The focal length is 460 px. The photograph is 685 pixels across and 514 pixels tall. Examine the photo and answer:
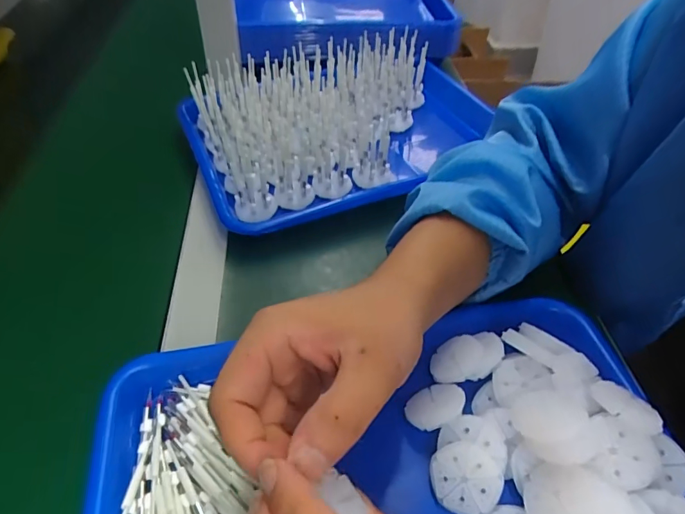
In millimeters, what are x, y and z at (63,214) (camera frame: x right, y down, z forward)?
(-407, -61, 650)

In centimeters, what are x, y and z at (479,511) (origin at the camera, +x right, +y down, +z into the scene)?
(7.5, 14.0, 25.8)

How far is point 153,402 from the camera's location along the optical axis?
11.61 inches

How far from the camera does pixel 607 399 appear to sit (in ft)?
0.92

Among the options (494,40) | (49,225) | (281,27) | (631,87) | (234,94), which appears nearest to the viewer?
(631,87)

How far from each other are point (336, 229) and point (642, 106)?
24.8 cm

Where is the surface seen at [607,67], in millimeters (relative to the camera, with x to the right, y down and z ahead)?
(174, -125, 311)

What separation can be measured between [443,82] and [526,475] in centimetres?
47.4

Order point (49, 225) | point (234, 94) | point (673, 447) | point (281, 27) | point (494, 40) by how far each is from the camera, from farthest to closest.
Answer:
1. point (494, 40)
2. point (49, 225)
3. point (281, 27)
4. point (234, 94)
5. point (673, 447)

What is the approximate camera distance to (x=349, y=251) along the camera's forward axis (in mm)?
414

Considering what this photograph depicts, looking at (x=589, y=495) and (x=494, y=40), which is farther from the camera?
(x=494, y=40)

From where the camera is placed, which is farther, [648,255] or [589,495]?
[648,255]

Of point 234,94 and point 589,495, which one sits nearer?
point 589,495

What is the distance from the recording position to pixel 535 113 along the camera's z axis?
35.7cm

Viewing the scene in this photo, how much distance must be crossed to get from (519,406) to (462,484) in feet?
0.18

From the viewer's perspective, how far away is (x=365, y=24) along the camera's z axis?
0.74 m

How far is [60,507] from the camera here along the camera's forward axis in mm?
665

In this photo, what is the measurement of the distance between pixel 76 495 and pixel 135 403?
1.786 feet

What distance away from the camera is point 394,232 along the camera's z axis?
0.34 m

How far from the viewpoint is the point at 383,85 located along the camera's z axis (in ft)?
1.81

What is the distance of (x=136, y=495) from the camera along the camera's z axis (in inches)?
9.96

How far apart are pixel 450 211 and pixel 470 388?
0.12m

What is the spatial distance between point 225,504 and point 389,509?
0.10m
